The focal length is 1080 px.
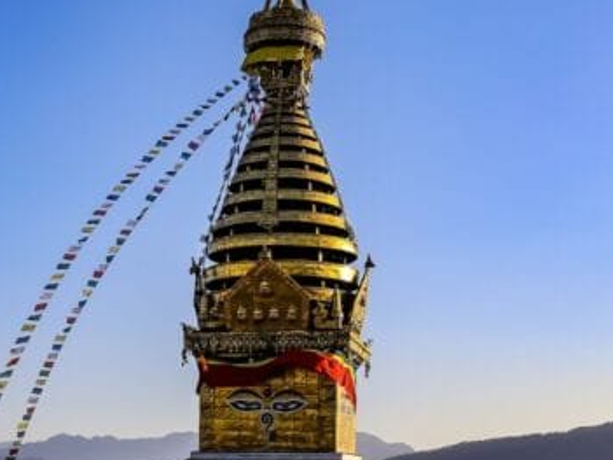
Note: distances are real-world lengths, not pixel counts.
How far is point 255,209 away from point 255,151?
1.96 meters

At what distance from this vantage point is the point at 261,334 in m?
26.7

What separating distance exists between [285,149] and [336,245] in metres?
3.18

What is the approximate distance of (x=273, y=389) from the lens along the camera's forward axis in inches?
1044

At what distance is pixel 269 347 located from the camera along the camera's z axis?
26.6m

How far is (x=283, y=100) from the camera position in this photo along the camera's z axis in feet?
101

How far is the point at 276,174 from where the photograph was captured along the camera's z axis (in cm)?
2894

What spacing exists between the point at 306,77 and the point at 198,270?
264 inches

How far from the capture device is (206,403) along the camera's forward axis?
26914 millimetres

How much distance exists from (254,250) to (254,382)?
353cm

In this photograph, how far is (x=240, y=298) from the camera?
27.1 m

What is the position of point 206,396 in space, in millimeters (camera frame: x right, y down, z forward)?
(-2489, 4143, 26948)

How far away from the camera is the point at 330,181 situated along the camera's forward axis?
1163 inches

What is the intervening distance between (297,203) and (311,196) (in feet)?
1.44

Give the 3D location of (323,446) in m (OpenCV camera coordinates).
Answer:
(0.42, 5.23, 26.07)

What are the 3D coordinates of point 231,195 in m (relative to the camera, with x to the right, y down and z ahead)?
(-2.03, -0.94, 29.25)

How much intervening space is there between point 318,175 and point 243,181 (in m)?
2.03

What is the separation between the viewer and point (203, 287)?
28.4 metres
